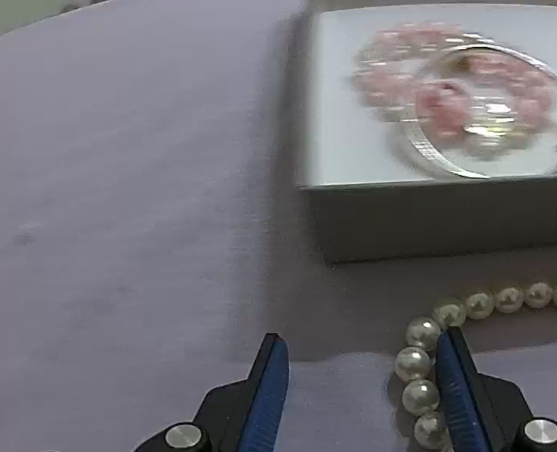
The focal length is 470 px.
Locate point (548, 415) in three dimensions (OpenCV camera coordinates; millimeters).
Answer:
(69, 51, 102)

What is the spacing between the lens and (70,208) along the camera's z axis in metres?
0.190

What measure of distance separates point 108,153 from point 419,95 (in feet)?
0.457

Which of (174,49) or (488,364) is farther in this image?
(174,49)

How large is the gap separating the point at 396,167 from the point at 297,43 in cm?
11.1

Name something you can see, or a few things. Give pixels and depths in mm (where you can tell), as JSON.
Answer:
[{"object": "purple tablecloth", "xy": [71, 219], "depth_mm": 186}, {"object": "silver bangle", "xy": [417, 146]}, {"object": "pink bead bracelet", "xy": [402, 65]}, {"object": "white pearl bracelet", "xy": [525, 300]}]

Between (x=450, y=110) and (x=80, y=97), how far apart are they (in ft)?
0.661

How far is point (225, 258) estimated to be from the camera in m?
0.157

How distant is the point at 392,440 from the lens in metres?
0.109

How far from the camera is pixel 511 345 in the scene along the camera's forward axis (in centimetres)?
11.7

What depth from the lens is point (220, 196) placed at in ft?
0.578

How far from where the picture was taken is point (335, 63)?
21.6cm

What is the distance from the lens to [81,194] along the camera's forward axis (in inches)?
7.67

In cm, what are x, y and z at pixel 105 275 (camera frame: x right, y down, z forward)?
(-6.3, 1.8, 16.3)

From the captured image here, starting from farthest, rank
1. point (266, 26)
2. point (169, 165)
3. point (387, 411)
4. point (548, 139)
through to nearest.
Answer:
point (266, 26), point (169, 165), point (548, 139), point (387, 411)

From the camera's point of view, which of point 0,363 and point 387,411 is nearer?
point 387,411

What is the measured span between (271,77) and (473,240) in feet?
0.437

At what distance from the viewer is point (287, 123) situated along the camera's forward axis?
0.643 ft
